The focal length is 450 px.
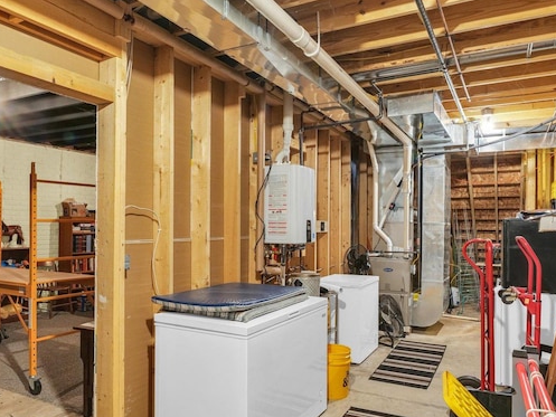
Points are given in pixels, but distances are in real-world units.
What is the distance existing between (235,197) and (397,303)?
2.90 metres

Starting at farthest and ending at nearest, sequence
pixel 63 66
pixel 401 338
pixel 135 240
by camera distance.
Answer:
pixel 401 338 → pixel 135 240 → pixel 63 66

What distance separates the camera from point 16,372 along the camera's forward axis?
414 cm

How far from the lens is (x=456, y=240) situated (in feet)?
27.1

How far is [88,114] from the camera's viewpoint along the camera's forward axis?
19.5 ft

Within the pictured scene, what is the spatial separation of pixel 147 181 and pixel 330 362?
1973 mm

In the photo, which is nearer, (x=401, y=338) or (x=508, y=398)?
(x=508, y=398)

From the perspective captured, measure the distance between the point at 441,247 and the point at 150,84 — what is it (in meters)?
4.56

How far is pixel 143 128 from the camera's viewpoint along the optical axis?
285cm

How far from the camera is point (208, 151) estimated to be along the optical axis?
3.30 meters

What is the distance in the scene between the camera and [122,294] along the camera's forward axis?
2.50m

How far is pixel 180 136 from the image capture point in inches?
126

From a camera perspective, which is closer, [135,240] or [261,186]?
[135,240]

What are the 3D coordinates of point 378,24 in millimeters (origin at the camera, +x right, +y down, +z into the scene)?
(765, -1405, 3463)

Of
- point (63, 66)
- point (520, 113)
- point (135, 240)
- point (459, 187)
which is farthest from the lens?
point (459, 187)

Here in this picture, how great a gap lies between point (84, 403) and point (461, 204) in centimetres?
723

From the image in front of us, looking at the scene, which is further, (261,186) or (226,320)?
(261,186)

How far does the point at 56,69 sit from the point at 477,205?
25.3 ft

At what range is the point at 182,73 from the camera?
324cm

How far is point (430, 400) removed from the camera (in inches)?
140

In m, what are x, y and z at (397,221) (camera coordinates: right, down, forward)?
(1.63, 0.19, 6.13)

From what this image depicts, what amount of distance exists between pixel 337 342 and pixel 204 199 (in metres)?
2.12

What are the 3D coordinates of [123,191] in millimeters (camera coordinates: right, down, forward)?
(-875, -94, 2508)
